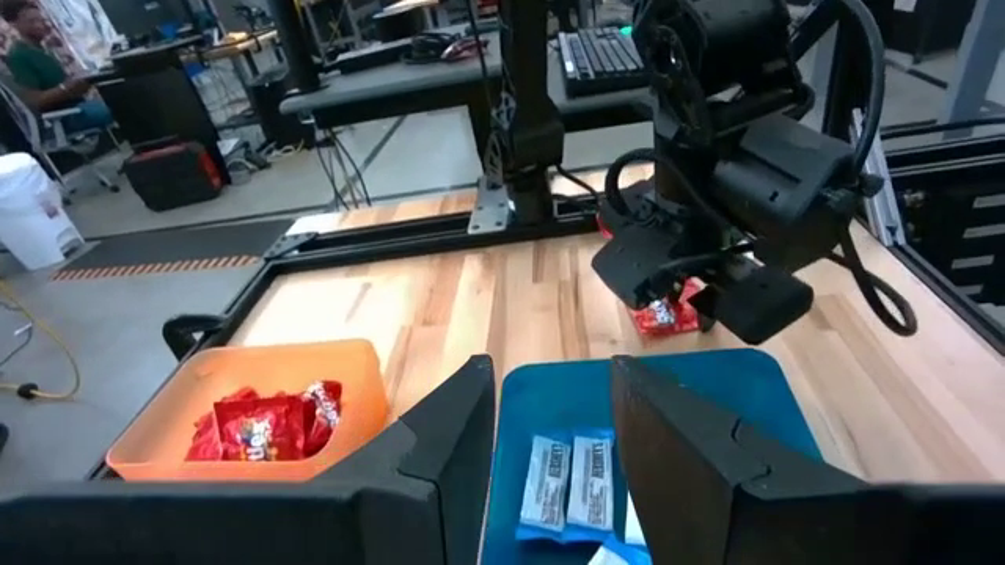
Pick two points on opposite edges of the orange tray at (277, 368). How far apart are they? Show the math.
Actual size ≈ 20.3 cm
Edges: (133, 421), (389, 407)
Size in pixels = √((389 - 133)² + (421 - 407)²) = 256 px
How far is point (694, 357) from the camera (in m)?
0.351
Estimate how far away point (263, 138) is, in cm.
477.8
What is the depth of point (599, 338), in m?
0.485
